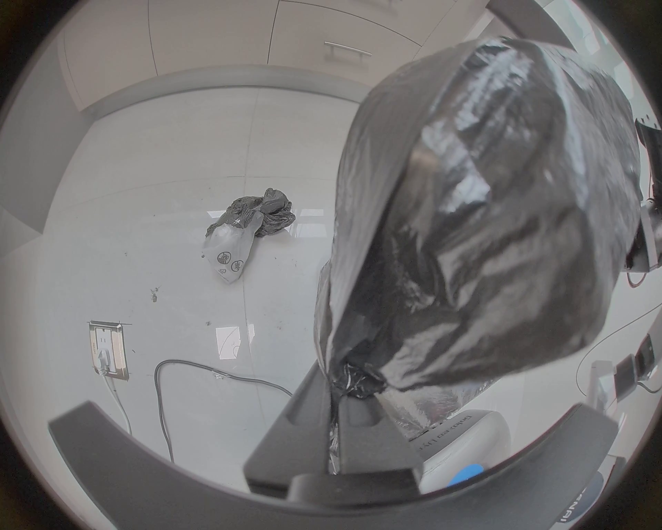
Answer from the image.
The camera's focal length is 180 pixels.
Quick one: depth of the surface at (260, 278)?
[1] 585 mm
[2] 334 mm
2
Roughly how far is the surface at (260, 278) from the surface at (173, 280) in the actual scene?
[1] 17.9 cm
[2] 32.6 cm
1
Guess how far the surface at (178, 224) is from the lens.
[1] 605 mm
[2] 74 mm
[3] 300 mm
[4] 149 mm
3
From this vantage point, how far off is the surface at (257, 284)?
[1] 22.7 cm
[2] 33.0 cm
2
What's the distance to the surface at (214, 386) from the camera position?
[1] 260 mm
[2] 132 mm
1
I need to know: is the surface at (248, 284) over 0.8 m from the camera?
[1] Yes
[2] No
2
